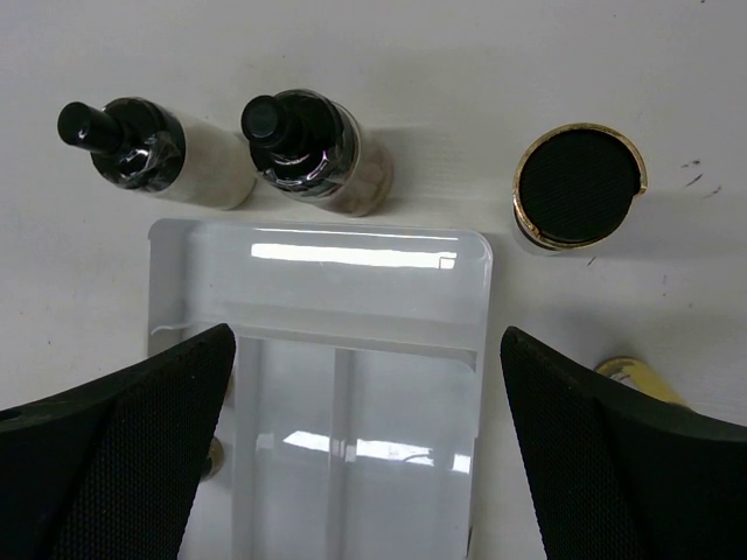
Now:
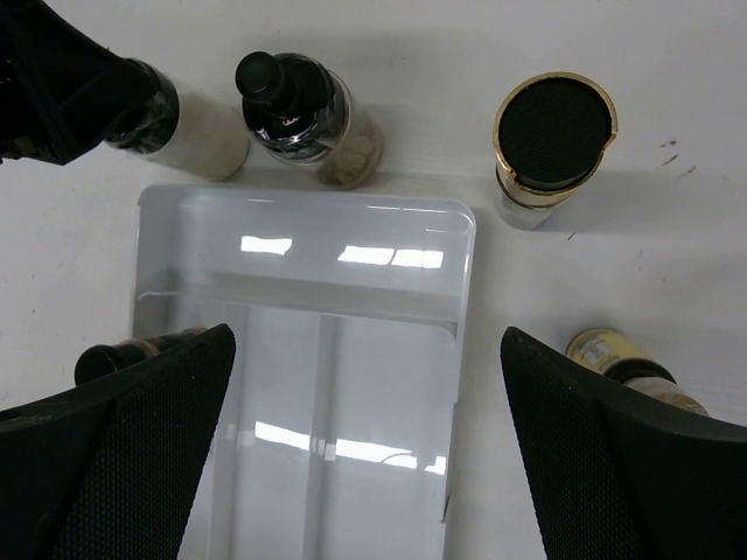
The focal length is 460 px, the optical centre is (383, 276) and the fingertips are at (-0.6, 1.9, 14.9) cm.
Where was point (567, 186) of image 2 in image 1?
[593, 240]
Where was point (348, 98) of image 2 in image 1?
[357, 131]
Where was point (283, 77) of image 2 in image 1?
[290, 120]
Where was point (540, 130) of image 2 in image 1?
[564, 184]
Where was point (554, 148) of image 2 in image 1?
[579, 204]
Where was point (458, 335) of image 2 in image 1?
[477, 367]
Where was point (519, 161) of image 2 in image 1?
[542, 217]
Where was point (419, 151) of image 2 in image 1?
[433, 175]
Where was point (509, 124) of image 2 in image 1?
[530, 178]
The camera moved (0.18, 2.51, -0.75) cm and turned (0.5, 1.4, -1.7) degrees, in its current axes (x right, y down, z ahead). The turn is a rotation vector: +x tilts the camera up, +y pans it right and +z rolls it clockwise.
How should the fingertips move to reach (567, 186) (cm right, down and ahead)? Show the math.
Same point in image 1: (593, 240)
Lens distortion: small
With the camera's turn undone = (593, 240) rotated by (-0.5, -1.4, 1.7) degrees = (580, 250)
Disparity in y = 250 - 186 = 64 px
Pixels from centre = 250 - 276 = -26 px
Depth = (focal length × move down - pixels from centre × move ahead) / disparity = (460 × 2.51 - (-26) × (-0.75)) / 64 = (1154.6 - 19.5) / 64 = 1135.1 / 64 = 17.7 cm
Right of the camera = (x - centre x) × depth / focal length = (567 - 383) × 17.7 / 460 = 7.1 cm
Down from the camera = (y - centre y) × depth / focal length = (186 - 276) × 17.7 / 460 = -3.5 cm
From the fingertips = (right, down, depth) - fingertips = (7.1, -3.5, 17.7) - (-0.6, 1.9, 14.9) = (7.7, -5.4, 2.8) cm
Between the fingers? no
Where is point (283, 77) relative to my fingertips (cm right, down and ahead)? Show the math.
Same point in image 1: (290, 120)
Lens distortion: small
With the camera's turn undone = (290, 120) rotated by (-0.5, -1.4, 1.7) degrees = (283, 121)
Disparity in y = 121 - 77 = 44 px
Pixels from centre = 121 - 276 = -155 px
Depth = (focal length × move down - pixels from centre × move ahead) / disparity = (460 × 2.51 - (-155) × (-0.75)) / 44 = (1154.6 - 116.25) / 44 = 1038.35 / 44 = 23.6 cm
Right of the camera = (x - centre x) × depth / focal length = (283 - 383) × 23.6 / 460 = -5.1 cm
Down from the camera = (y - centre y) × depth / focal length = (77 - 276) × 23.6 / 460 = -10.2 cm
From the fingertips = (right, down, depth) - fingertips = (-5.1, -10.2, 23.6) - (-0.6, 1.9, 14.9) = (-4.5, -12.1, 8.7) cm
Between the fingers? no
